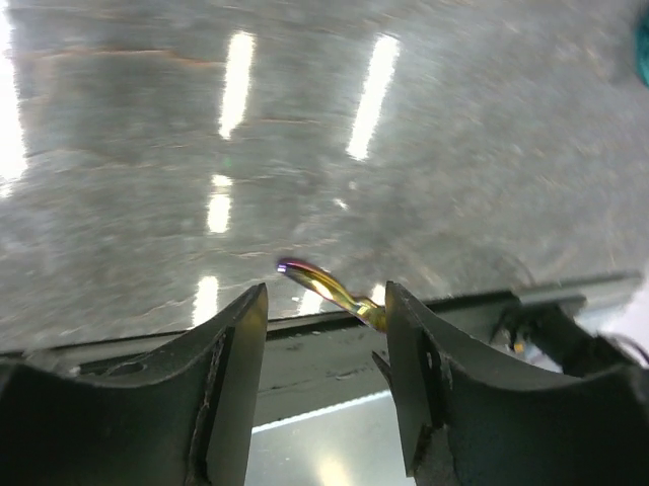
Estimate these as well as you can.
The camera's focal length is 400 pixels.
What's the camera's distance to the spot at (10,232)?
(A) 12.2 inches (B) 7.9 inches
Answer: B
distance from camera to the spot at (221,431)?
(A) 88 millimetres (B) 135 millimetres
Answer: A
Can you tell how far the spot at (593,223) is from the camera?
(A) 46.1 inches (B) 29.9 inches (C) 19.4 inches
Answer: C
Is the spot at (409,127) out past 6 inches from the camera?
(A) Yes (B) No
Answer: A
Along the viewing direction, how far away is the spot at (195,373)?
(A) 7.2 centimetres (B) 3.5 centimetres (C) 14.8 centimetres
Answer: A
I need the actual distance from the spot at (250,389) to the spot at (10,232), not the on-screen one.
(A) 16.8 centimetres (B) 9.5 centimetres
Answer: A
